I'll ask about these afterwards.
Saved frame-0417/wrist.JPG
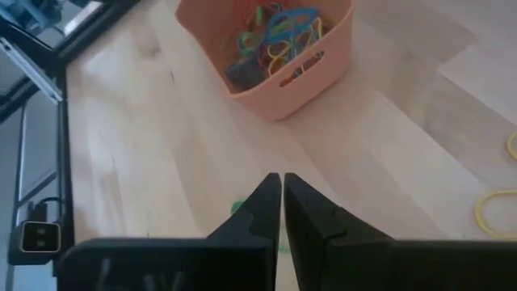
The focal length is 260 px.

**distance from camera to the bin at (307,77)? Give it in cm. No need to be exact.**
24 cm

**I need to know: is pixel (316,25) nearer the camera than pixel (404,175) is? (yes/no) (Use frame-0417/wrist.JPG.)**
no

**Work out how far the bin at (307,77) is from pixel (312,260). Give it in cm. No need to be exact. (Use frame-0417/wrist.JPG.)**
20 cm

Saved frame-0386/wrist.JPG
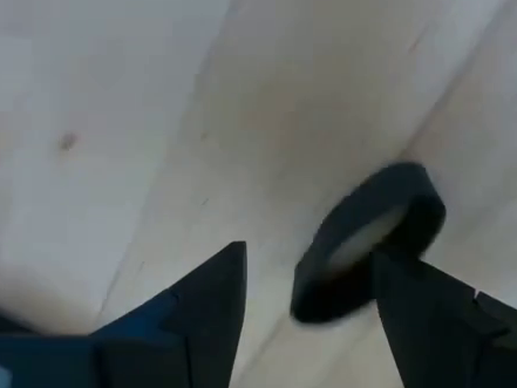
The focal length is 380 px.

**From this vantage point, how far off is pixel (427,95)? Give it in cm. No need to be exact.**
10 cm

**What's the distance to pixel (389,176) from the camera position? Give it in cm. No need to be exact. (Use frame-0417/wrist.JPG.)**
22 cm

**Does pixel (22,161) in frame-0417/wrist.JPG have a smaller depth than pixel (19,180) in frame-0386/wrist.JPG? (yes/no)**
no

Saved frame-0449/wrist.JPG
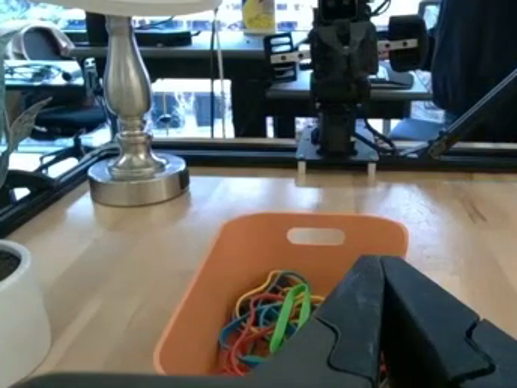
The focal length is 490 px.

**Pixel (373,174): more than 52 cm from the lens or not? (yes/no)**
yes

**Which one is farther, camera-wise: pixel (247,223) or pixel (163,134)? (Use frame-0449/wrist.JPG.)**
pixel (163,134)

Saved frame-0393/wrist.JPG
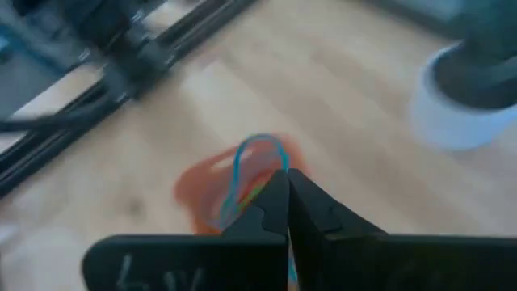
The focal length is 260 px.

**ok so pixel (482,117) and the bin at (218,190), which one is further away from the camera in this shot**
the bin at (218,190)

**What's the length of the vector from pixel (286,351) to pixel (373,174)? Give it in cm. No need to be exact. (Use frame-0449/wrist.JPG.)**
68 cm

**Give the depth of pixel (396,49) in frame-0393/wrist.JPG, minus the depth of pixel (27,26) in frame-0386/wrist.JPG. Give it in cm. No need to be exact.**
28 cm

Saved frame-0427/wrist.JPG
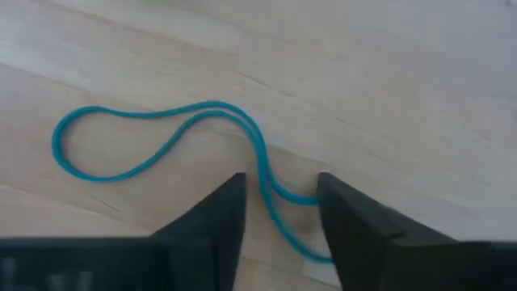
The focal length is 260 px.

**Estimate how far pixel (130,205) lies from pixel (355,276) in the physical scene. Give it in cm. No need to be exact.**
8 cm

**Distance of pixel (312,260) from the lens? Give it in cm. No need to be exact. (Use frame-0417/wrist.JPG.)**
7 cm

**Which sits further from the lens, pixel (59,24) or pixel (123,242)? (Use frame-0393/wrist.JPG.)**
pixel (59,24)

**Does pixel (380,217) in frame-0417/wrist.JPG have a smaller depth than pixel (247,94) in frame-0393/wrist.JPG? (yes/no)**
yes

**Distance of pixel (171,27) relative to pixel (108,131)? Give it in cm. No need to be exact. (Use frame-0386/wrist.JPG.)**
4 cm

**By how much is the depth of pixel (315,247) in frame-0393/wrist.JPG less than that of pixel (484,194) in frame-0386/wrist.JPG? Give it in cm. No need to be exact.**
4 cm

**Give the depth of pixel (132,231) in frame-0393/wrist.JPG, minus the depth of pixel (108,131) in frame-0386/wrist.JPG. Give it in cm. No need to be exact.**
23 cm

